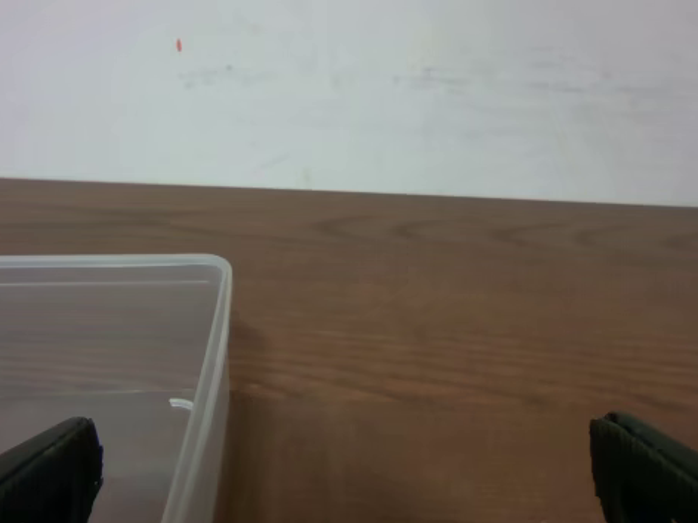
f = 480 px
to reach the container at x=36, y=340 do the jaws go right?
nope

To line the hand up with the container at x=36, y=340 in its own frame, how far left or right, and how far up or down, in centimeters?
To center the container at x=36, y=340 on the tool axis, the gripper moves 24.3 cm to the left and 13.3 cm down.

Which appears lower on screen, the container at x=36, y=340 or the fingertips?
The fingertips are lower in the image.

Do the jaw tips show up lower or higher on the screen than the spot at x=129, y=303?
In the picture, the jaw tips appear lower than the spot at x=129, y=303.

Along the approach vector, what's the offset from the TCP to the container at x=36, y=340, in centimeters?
Along the tool axis, the container at x=36, y=340 sits beyond the tool tip by 22.2 cm.

